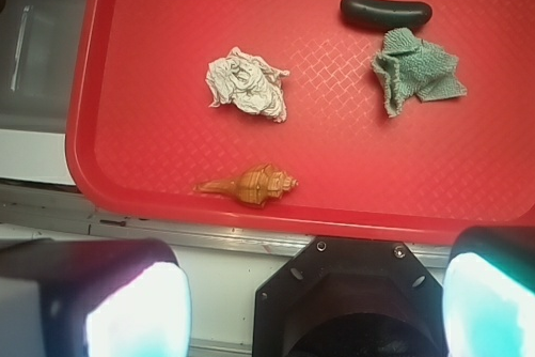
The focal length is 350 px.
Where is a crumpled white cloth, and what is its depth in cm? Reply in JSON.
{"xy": [249, 82], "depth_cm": 26.5}
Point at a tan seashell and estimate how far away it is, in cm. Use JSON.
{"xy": [253, 185], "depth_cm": 26.9}
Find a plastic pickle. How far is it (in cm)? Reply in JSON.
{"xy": [386, 11], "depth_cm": 28.2}
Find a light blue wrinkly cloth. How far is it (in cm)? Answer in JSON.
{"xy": [413, 73], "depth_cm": 27.1}
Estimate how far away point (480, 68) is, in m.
0.292
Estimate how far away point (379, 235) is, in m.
0.273
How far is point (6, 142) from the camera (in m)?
0.307
